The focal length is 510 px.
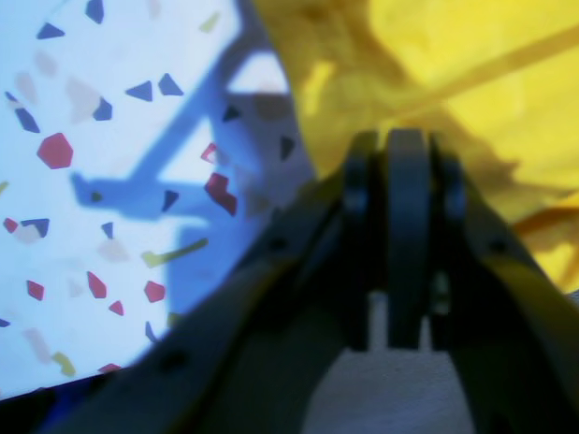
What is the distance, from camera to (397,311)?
0.10 metres

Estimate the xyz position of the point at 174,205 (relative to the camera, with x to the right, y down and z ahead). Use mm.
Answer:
(-39, -4, 195)

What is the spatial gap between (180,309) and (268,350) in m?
0.14

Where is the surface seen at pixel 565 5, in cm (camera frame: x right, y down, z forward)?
(7.6, -5.9, 12.7)

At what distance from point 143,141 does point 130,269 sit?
5.2 centimetres

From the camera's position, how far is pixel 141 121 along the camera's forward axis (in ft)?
0.61

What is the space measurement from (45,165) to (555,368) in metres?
0.20

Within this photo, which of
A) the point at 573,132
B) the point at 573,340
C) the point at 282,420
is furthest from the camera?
the point at 573,132

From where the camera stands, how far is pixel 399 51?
0.479ft

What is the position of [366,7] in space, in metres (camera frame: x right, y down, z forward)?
(0.022, -0.061, 0.146)

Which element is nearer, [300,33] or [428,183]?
[428,183]

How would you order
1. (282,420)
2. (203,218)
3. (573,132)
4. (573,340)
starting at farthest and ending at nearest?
(203,218)
(573,132)
(282,420)
(573,340)

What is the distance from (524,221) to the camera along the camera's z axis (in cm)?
15.4

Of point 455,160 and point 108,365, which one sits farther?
point 108,365

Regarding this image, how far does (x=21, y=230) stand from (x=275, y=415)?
17.5 cm

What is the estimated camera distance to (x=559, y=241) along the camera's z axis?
0.15 meters

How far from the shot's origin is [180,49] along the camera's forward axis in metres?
0.17

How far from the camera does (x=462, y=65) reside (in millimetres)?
141

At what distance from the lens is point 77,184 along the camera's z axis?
0.676ft

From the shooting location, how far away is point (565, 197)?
0.484 ft

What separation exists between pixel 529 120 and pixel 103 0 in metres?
0.14

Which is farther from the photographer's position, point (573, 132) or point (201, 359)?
point (573, 132)

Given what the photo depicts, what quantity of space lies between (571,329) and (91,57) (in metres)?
0.17
